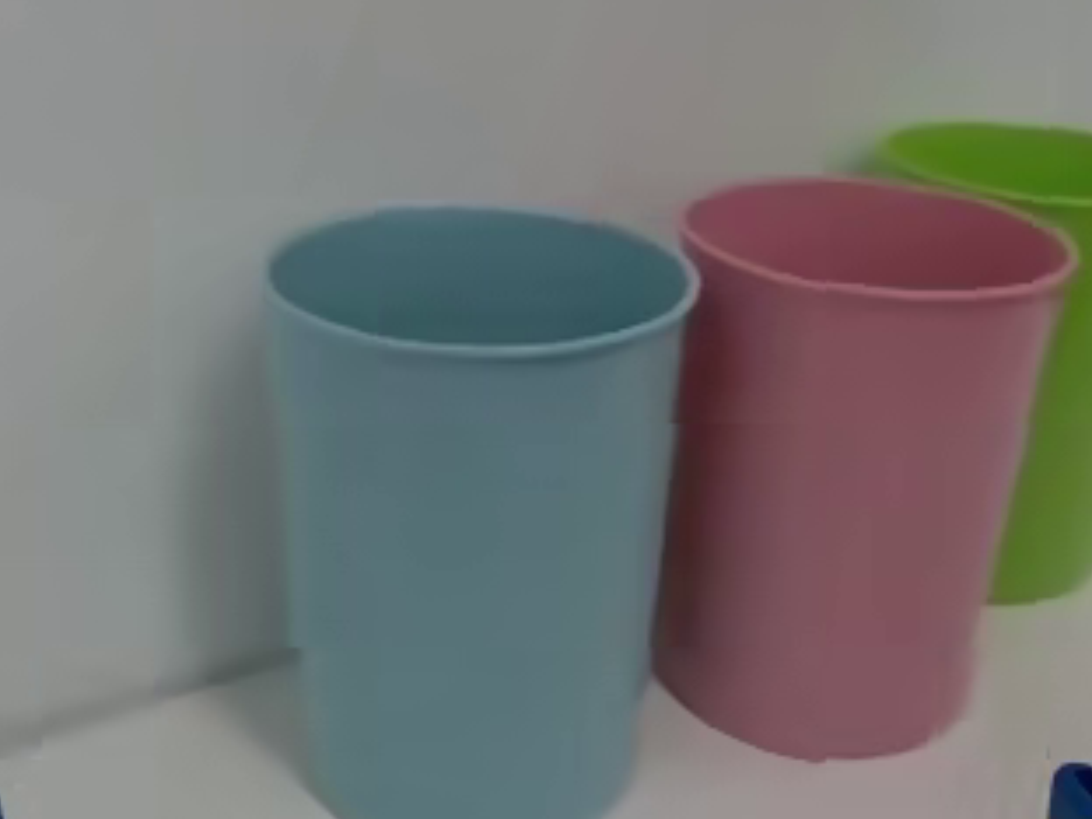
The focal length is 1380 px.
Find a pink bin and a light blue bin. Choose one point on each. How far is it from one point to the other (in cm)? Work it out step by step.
Pink bin: pixel (852, 411), depth ≈ 53.9 cm
Light blue bin: pixel (474, 467), depth ≈ 46.9 cm
Offset in the image plane ≈ 14.6 cm
Depth offset = 53.9 − 46.9 = 7.0 cm
Straight-line distance = √(offset in the image plane² + depth offset²) = √(14.6² + 7.0²) = 16.2 cm
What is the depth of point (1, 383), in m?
0.541
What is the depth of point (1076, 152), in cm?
75.6
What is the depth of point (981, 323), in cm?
52.2
